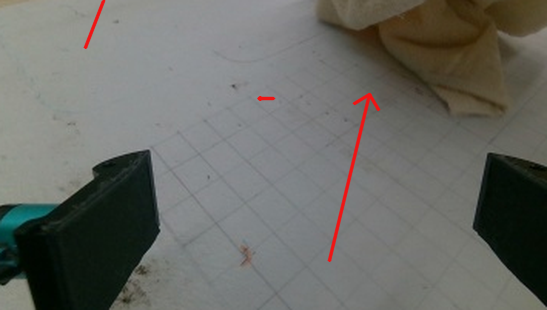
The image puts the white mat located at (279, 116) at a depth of 237 mm.
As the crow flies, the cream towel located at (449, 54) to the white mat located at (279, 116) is 151 mm.
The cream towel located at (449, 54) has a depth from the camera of 265 mm.
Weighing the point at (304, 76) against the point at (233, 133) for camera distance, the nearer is the point at (233, 133).
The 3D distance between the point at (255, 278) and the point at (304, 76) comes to 168 mm.
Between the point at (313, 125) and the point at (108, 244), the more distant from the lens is the point at (313, 125).
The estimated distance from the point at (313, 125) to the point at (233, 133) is 55 mm.
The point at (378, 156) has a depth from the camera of 214 mm.
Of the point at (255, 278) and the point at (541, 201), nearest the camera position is the point at (541, 201).
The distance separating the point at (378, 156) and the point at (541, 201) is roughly 144 mm.
